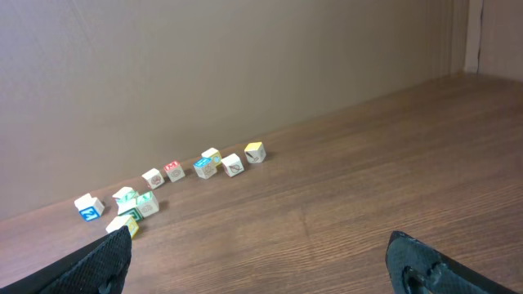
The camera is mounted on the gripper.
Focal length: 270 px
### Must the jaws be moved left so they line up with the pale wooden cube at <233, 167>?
Yes.

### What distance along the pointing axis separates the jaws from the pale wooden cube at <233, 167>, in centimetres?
37.2

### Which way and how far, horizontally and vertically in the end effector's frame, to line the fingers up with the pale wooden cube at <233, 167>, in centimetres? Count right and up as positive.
[-5.1, -17.4]

